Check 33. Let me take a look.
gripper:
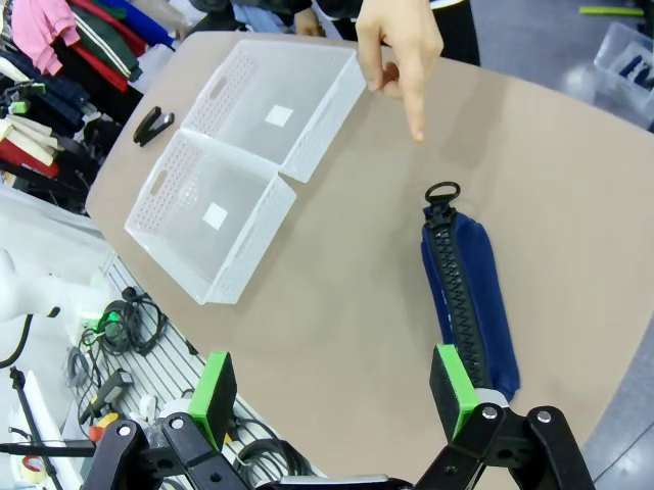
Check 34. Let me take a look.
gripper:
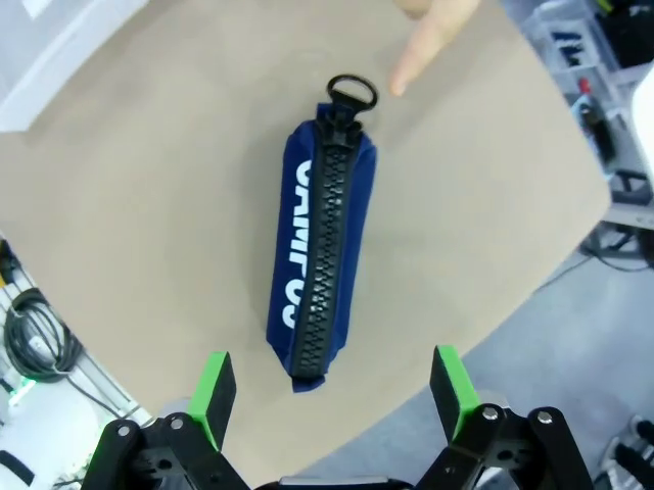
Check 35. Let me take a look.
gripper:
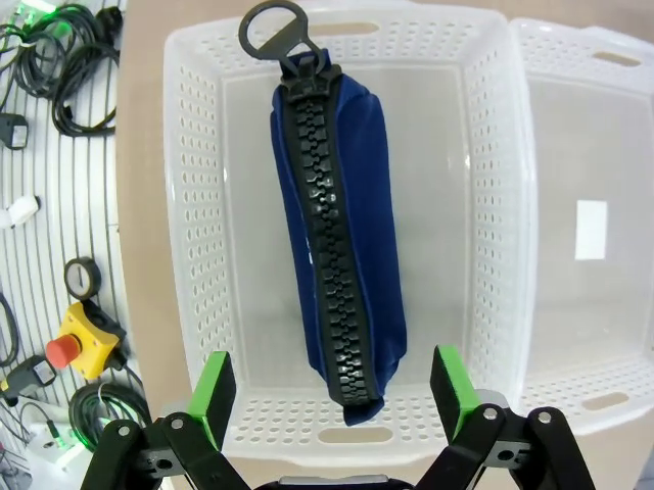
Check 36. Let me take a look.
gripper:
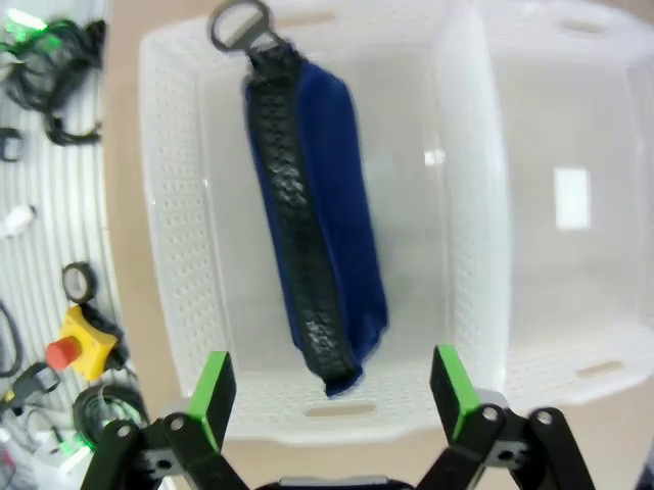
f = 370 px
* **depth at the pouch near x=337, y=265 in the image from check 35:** 0.184 m
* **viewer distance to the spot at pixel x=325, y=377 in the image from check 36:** 0.219 m
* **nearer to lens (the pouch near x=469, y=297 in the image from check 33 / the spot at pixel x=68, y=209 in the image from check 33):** the pouch near x=469, y=297 in the image from check 33
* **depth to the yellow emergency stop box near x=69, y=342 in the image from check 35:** 0.380 m
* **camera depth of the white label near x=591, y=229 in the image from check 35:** 0.263 m
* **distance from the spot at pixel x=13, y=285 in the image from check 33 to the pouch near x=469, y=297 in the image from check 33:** 0.881 m
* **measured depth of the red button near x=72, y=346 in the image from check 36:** 0.391 m
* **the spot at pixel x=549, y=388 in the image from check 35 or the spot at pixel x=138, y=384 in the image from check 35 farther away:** the spot at pixel x=138, y=384 in the image from check 35
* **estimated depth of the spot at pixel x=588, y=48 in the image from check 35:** 0.188 m
